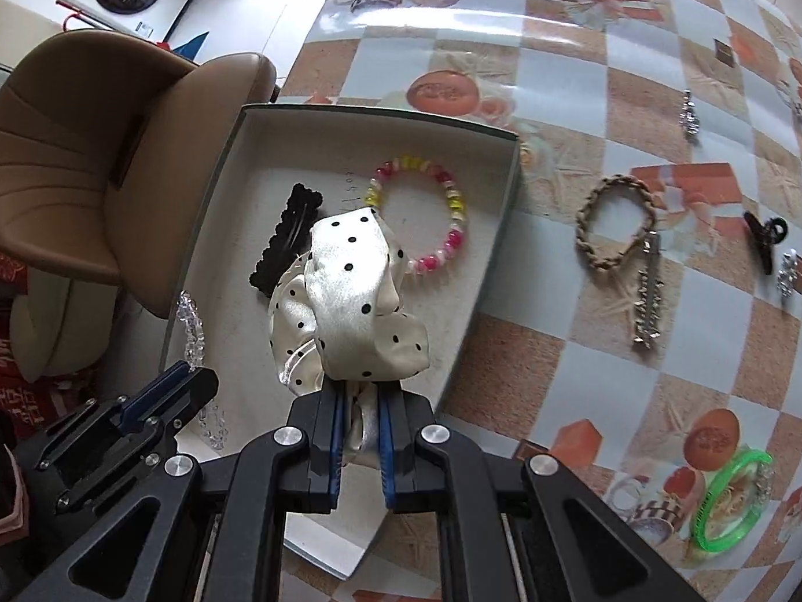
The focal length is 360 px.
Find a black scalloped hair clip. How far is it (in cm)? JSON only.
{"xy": [289, 230], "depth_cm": 24.7}
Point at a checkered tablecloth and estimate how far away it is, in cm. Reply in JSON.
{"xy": [570, 56], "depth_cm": 18.2}
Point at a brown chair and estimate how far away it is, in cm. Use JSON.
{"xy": [95, 183], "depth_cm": 65.5}
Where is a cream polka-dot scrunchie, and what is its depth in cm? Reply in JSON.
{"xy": [356, 299], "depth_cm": 9.8}
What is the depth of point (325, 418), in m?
0.09
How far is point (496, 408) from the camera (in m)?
0.18
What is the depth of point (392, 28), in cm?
24.4
